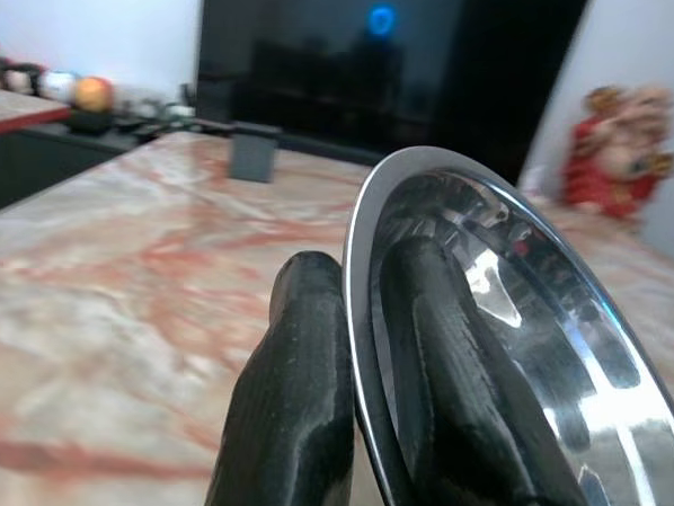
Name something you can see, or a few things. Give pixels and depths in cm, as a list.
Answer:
- steel bowl (553, 346): 17.7 cm

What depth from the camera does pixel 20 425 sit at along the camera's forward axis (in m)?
0.236

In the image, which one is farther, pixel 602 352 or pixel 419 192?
pixel 602 352

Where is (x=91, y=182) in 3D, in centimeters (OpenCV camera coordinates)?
(-30.4, -8.8, 56.2)

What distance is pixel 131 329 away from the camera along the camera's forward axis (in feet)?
1.047

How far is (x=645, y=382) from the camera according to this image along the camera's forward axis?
166 millimetres

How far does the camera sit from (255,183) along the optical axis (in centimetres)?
68.0

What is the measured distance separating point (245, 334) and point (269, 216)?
0.249m

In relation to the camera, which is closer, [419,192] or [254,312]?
[419,192]

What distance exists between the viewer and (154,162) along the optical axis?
681mm

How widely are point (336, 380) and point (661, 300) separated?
0.667 metres

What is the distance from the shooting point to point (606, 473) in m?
0.158

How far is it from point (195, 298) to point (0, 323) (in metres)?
0.130

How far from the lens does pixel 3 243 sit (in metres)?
0.390

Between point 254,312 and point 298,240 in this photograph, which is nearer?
point 254,312

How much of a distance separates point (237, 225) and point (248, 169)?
0.184m

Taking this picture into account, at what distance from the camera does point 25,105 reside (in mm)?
844

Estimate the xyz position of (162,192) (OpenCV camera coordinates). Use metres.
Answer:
(-0.220, -0.077, 0.574)
